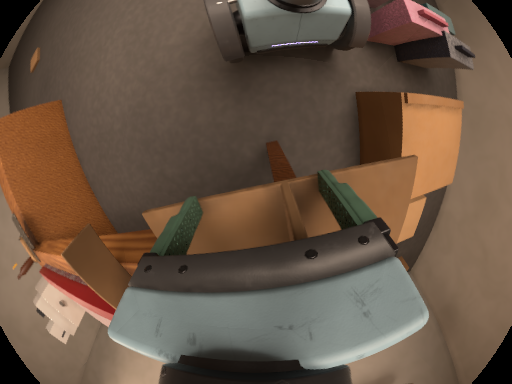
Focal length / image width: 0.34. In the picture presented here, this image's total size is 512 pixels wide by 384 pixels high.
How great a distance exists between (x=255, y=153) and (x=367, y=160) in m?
0.61

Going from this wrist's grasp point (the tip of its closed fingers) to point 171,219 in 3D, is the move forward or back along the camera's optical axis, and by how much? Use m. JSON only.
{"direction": "back", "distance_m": 0.028}

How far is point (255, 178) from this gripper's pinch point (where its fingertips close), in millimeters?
792

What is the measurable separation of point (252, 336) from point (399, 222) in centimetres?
23.6

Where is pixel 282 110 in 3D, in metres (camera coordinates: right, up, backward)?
(0.127, 0.392, -0.767)

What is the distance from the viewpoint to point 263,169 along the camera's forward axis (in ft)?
3.01

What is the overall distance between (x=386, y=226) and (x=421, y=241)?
7.362 ft

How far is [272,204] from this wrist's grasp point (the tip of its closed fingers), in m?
0.02

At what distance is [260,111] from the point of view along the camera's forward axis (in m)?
0.77

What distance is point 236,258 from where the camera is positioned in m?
0.06

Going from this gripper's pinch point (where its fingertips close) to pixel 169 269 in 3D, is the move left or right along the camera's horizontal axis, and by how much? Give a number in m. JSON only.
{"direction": "left", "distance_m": 0.037}

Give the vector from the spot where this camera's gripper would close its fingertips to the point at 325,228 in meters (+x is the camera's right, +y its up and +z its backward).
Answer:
(0.074, -0.038, -0.020)

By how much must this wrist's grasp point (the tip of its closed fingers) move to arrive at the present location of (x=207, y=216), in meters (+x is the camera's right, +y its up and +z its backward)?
(-0.048, -0.023, -0.013)

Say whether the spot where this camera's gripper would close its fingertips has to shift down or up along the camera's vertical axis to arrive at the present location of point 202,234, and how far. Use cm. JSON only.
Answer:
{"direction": "down", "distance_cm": 4.5}

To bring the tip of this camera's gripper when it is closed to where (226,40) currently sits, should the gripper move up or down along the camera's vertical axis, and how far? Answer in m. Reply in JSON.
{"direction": "up", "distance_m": 0.459}

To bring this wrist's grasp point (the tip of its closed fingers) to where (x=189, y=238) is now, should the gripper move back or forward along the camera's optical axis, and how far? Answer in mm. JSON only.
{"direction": "back", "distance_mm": 26}

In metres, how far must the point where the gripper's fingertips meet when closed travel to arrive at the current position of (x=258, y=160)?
0.76

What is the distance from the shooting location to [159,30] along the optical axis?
0.52 meters

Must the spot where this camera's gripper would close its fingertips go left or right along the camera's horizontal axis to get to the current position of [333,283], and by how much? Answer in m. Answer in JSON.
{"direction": "right", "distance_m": 0.022}

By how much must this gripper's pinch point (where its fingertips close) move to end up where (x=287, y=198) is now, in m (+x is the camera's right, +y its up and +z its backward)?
(0.023, -0.004, 0.026)
